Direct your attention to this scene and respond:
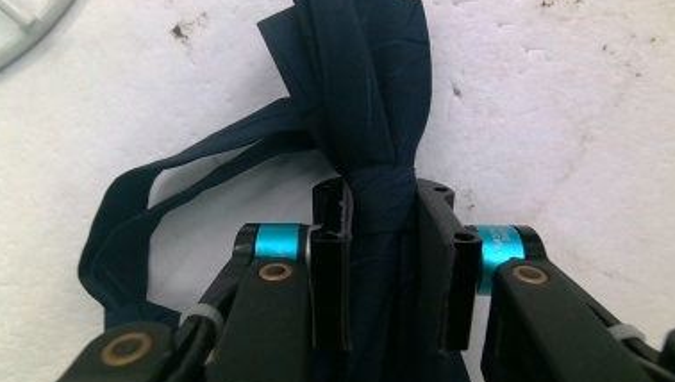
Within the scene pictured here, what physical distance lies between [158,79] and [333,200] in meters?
0.077

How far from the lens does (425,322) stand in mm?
85

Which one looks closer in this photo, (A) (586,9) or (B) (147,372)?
(B) (147,372)

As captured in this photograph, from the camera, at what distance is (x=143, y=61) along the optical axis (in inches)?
4.88

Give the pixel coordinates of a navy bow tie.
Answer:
(366,113)

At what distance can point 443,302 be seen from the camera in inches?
2.94

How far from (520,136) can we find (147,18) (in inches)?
4.83

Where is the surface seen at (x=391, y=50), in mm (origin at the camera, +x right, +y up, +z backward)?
(13, 33, -92)

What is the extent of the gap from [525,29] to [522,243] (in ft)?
0.245

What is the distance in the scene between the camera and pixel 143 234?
115 millimetres

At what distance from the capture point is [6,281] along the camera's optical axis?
120 mm

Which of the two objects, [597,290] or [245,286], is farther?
[597,290]

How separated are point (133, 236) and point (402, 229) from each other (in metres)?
0.070

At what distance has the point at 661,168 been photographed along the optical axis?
0.110 meters

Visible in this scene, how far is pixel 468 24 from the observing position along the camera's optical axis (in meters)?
0.118

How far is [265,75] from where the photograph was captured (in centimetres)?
12.1

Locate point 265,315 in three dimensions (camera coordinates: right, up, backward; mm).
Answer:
(-11, -19, -60)
